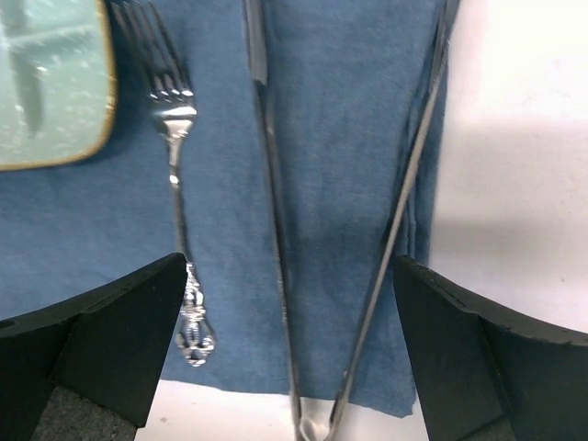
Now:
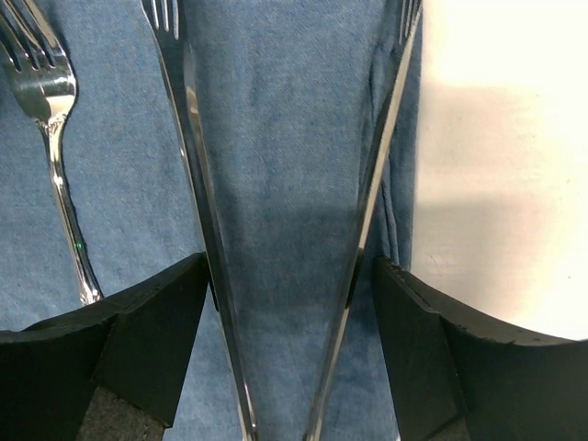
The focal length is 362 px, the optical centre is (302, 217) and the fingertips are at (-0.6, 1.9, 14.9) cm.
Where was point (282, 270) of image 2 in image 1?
[328, 256]
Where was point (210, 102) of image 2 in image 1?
[288, 128]
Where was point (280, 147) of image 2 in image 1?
[334, 163]
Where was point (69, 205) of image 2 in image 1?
[179, 197]
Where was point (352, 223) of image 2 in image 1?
[384, 223]
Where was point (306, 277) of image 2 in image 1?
[345, 261]
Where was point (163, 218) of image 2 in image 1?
[247, 211]
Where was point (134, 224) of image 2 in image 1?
[225, 214]
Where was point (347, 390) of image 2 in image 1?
[374, 357]
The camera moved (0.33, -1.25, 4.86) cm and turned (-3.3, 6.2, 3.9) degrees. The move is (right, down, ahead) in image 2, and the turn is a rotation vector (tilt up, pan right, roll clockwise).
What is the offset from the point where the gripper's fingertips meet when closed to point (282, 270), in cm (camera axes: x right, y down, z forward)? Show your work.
Same point in image 1: (328, 256)
Lens distortion: small
Corrected for the turn = (328, 256) rotated by (3.3, -6.2, -3.9) degrees = (291, 234)
Parallax in y = 234 − 270 = -36 px
Pixels from centre = 234 − 217 = 17 px
Depth = (focal length × move down − pixels from centre × move ahead) ÷ parallax = (362 × (-1.25) − 17 × 4.86) ÷ (-36) = (-452.5 − 82.62) ÷ (-36) = -535.12 ÷ (-36) = 14.9 cm
Right of the camera = (x − centre x) × depth ÷ focal length = (282 − 302) × 14.9 ÷ 362 = -0.8 cm
Down from the camera = (y − centre y) × depth ÷ focal length = (270 − 217) × 14.9 ÷ 362 = 2.2 cm
From the fingertips = (right, down, depth) − fingertips = (-0.8, 2.2, 14.9) − (-0.6, 1.9, 14.9) = (-0.2, 0.3, 0.0) cm
Would the fingertips close on that exact spot? yes
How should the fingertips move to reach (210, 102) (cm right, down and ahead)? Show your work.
Same point in image 1: (288, 128)
Lens distortion: small
Corrected for the turn = (288, 128) rotated by (3.3, -6.2, -3.9) degrees = (241, 107)
Parallax in x = 241 − 210 = 31 px
Pixels from centre = 241 − 302 = -61 px
Depth = (focal length × move right − pixels from centre × move ahead) ÷ parallax = (362 × 0.33 − (-61) × 4.86) ÷ 31 = (119.46 − (-296.46)) ÷ 31 = 415.92 ÷ 31 = 13.4 cm
Right of the camera = (x − centre x) × depth ÷ focal length = (210 − 302) × 13.4 ÷ 362 = -3.4 cm
Down from the camera = (y − centre y) × depth ÷ focal length = (102 − 217) × 13.4 ÷ 362 = -4.3 cm
From the fingertips = (right, down, depth) − fingertips = (-3.4, -4.3, 13.4) − (-0.6, 1.9, 14.9) = (-2.8, -6.2, -1.5) cm
Would the fingertips close on that exact spot? no
